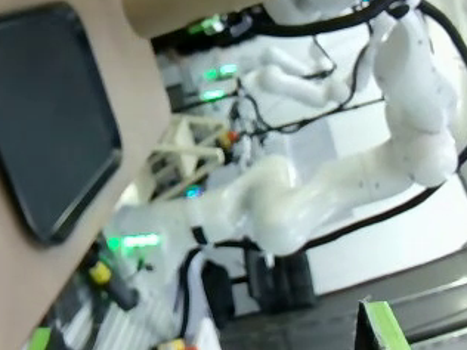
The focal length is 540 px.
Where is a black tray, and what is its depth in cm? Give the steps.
Location: (39, 93)
Edge pixels: (12, 14), (80, 214)
Span in the image = √((80 − 12)² + (214 − 14)²) = 211 px
Real span ≈ 26.2 cm
Depth = focal length × real span / span in the image = 540 × 26.2 / 211 = 67.1 cm
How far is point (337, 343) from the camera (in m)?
3.634
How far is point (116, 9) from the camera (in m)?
1.032
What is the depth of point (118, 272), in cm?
100.8
